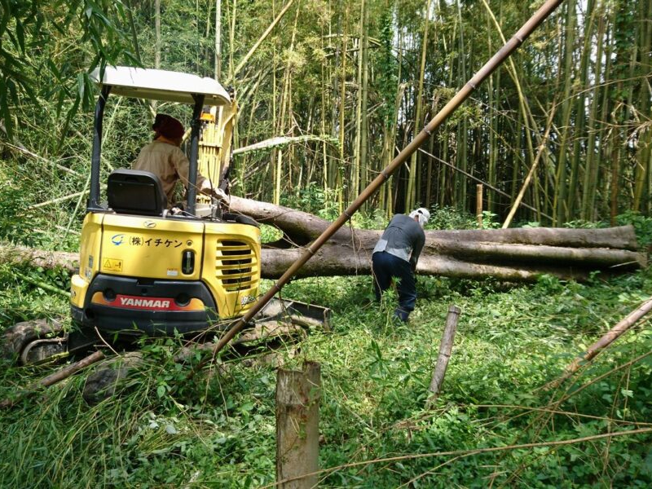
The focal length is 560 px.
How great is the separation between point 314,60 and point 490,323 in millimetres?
9157

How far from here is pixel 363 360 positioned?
425 cm

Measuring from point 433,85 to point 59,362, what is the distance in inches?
450

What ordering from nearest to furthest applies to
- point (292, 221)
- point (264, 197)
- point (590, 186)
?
1. point (292, 221)
2. point (590, 186)
3. point (264, 197)

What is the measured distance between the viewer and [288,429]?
2154 millimetres

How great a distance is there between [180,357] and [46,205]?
6337mm

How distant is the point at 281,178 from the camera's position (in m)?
15.4

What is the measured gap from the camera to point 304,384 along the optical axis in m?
2.15

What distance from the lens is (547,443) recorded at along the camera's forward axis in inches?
83.5

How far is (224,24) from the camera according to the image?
38.7 ft

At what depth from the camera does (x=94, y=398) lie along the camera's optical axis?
11.4 ft

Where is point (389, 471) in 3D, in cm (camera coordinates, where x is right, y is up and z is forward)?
(33, -120, 296)

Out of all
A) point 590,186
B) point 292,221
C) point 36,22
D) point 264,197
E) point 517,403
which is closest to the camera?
point 36,22

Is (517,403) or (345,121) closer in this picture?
(517,403)

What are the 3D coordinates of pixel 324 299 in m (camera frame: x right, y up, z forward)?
(-0.02, -0.73, 7.43)

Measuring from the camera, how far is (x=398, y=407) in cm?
361

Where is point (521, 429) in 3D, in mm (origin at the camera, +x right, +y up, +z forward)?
(1173, -1110, 3365)

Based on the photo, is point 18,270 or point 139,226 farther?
point 18,270

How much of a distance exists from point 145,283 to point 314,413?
7.30 ft

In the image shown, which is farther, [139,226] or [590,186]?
[590,186]

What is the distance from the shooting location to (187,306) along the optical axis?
13.2ft

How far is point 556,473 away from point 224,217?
310 cm

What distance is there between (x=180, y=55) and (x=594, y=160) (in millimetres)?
9078
